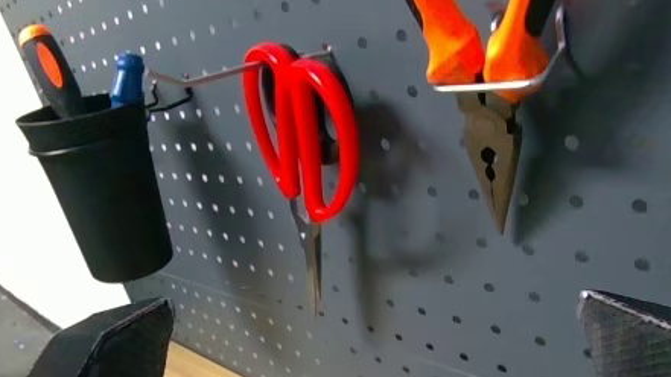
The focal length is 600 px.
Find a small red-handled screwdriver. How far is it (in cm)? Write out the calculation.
Pixel: (44, 58)
Edges: (27, 26), (75, 116)
Apparent size = √((75 − 27)² + (116 − 26)²) = 102 px
True size ≈ 5.9 cm
Depth = focal length × true size ÷ apparent size = 600 × 5.9 ÷ 102 = 34.7 cm
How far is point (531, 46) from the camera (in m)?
0.190
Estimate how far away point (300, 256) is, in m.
0.405
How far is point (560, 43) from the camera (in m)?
0.206
